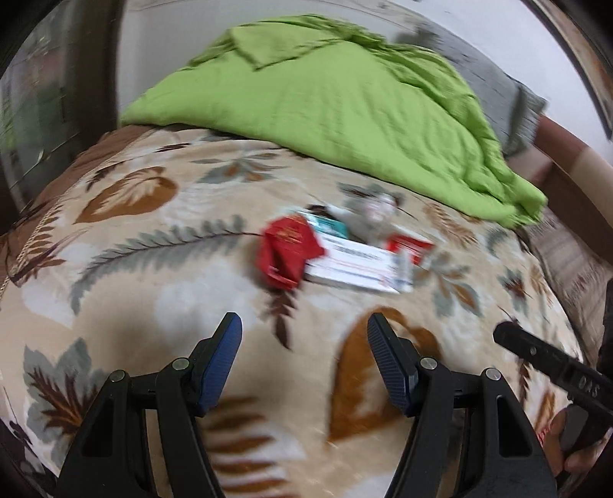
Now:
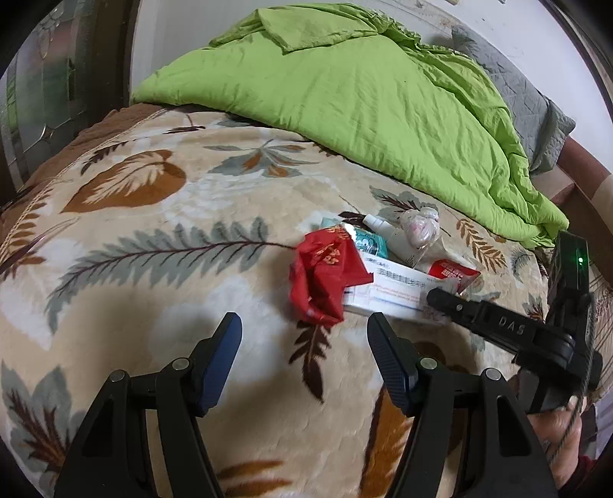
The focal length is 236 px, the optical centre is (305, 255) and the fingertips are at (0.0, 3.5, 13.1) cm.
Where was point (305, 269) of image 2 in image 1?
[271, 248]
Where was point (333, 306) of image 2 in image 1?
[293, 273]
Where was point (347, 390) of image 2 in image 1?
[312, 342]
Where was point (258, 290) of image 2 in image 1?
[237, 268]
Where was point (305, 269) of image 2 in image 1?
[272, 248]
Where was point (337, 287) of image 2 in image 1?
[297, 260]
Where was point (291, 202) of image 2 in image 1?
[263, 201]
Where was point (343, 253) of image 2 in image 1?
[302, 235]
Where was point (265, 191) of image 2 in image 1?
[242, 194]
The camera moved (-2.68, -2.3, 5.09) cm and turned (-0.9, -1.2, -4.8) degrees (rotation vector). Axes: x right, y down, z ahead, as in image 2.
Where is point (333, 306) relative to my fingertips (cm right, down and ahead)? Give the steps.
In image 1: (293, 273)
Lens distortion: small
Corrected for the turn = (293, 273) rotated by (0.9, 1.2, 4.8) degrees = (297, 268)
Shift in y = 268 - 306 = -38 px
Pixels from centre = 268 - 255 = 13 px
Depth = (focal length × move down - pixels from centre × move ahead) / shift = (236 × (-2.3) - 13 × 5.09) / (-38) = (-542.8 - 66.17) / (-38) = -608.97 / (-38) = 16.0 cm
Right of the camera ≈ 2.0 cm
Down from the camera ≈ 3.6 cm
Offset = (right, down, depth) - fingertips = (2.0, 3.6, 16.0) - (0.0, 3.5, 13.1) = (2.0, 0.1, 2.9) cm
Would closing now pinch that exact spot? no
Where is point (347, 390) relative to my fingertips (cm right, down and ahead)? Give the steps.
In image 1: (312, 342)
Lens distortion: too large to triangulate
Depth ≈ 14.6 cm
Right of the camera ≈ 3.0 cm
Down from the camera ≈ 9.6 cm
Offset = (right, down, depth) - fingertips = (3.0, 9.6, 14.6) - (0.0, 3.5, 13.1) = (3.0, 6.1, 1.5) cm
Would closing now pinch that exact spot? no
